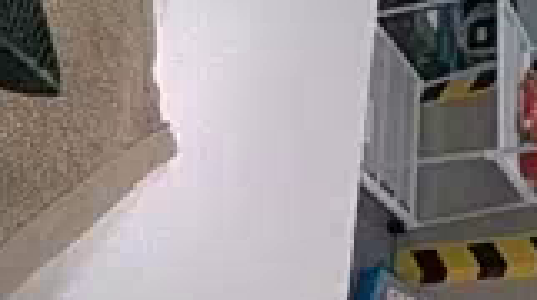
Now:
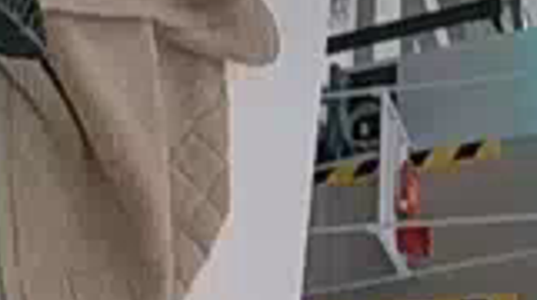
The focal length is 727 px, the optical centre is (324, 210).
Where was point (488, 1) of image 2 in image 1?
out of view
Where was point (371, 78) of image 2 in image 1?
out of view
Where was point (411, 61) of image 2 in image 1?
out of view
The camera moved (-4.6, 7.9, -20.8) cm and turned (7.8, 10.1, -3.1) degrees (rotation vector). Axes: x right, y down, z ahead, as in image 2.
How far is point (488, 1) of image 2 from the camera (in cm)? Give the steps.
In image 1: out of view, so can't triangulate
Depth: about 229.3 cm
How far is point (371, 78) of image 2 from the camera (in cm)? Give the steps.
In image 1: out of view, so can't triangulate
Depth: about 298.9 cm
